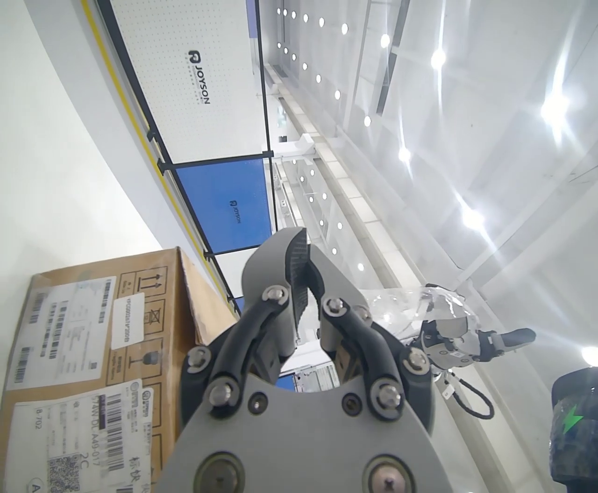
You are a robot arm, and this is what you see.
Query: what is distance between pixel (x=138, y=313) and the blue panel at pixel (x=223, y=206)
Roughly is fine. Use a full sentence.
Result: In the real scene, pixel (x=138, y=313) and the blue panel at pixel (x=223, y=206) are separated by 276 centimeters, point to point.
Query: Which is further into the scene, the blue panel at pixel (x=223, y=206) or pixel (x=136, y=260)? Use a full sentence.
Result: Between the blue panel at pixel (x=223, y=206) and pixel (x=136, y=260), the greater distance from the camera belongs to the blue panel at pixel (x=223, y=206).
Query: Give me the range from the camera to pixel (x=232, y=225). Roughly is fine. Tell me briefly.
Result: The z-distance from the camera to pixel (x=232, y=225) is 301 centimeters.
